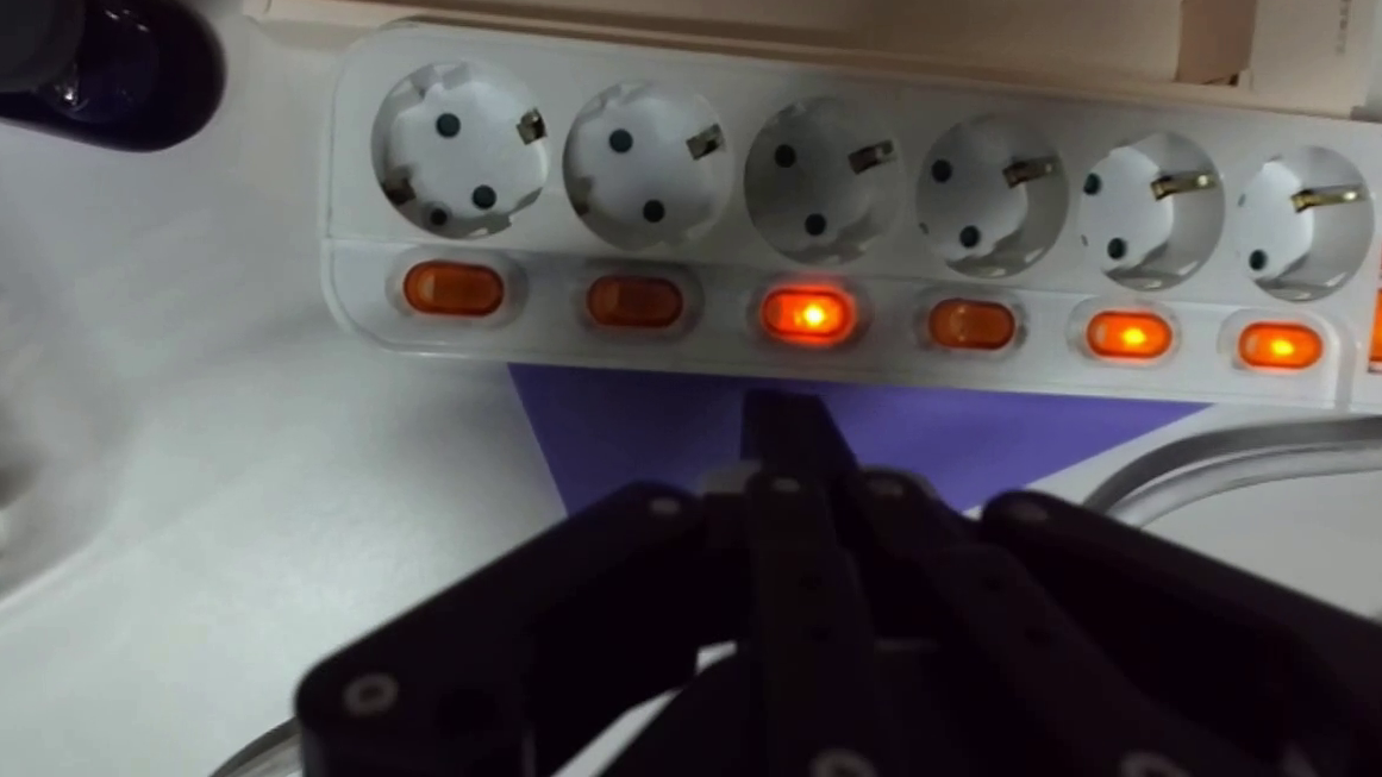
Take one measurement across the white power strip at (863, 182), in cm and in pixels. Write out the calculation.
Physical size ~ 7.3 cm
Edges: (847, 380), (873, 76)
Size in the image = sqrt((873 - 847)**2 + (380 - 76)**2) = 305 px
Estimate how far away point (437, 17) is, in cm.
20.3
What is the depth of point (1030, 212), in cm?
22.5
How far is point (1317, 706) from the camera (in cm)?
9.1
